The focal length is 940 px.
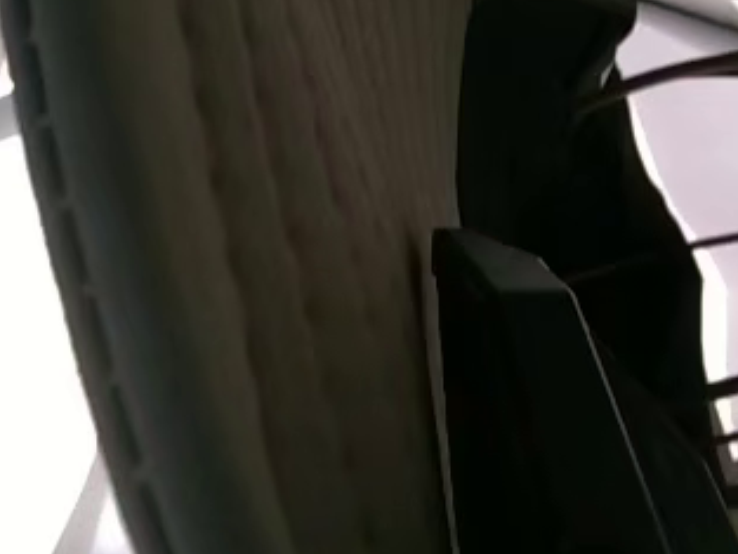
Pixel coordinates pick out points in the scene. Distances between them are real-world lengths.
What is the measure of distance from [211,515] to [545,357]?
0.028 metres

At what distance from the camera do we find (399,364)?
7.6 centimetres

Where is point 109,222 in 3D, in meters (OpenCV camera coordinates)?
(-0.017, -0.004, 0.060)

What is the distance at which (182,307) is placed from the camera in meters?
0.062

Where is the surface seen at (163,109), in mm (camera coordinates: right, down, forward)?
(-14, -12, 64)

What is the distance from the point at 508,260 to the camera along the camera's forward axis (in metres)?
0.088

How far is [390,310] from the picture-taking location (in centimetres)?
7.7

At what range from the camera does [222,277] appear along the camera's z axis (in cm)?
6.6

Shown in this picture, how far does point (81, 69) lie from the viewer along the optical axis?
0.196 ft

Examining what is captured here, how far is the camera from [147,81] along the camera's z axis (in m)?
0.063

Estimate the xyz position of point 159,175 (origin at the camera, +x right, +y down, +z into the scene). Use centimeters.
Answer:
(-1.4, -0.7, 6.2)

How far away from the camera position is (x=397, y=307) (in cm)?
8.0

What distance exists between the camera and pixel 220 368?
0.207 ft
